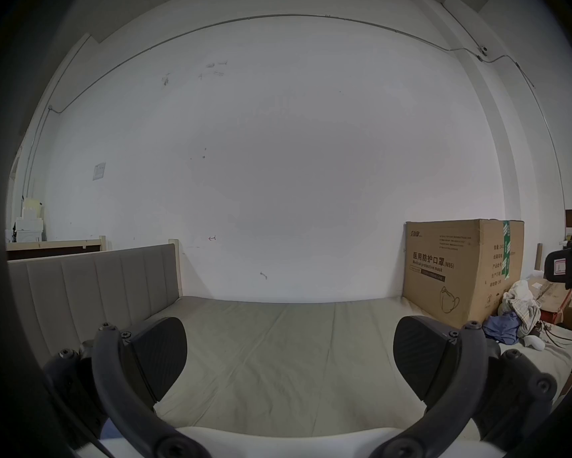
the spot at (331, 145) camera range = 1109 mm
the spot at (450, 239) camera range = 661 mm
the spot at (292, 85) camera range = 1117 mm
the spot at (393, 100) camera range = 1073 mm
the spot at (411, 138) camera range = 1074 mm
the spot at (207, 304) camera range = 1027 mm
